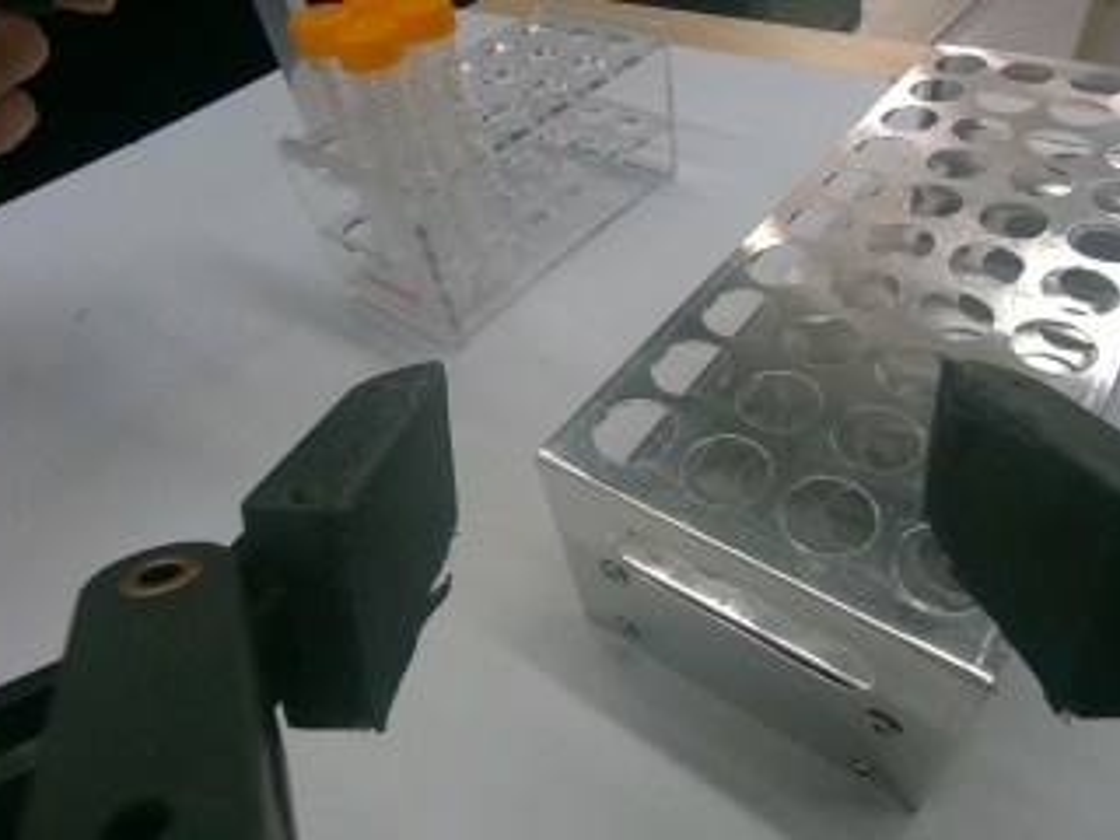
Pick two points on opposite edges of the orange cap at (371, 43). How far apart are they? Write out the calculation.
Physical size ≈ 2.1 cm
Edge pixels: (334, 43), (404, 43)
Size in pixels = 404 − 334 = 70 px
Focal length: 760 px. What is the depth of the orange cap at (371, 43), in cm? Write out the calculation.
Depth = focal length × physical size ÷ size in pixels = 760 × 2.1 ÷ 70 = 22.8 cm
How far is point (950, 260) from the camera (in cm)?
20.1
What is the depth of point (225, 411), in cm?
30.2
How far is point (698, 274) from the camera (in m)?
0.33
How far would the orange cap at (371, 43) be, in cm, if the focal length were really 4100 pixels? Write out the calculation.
Depth = focal length × physical size ÷ size in pixels = 4100 × 2.1 ÷ 70 = 123.0 cm
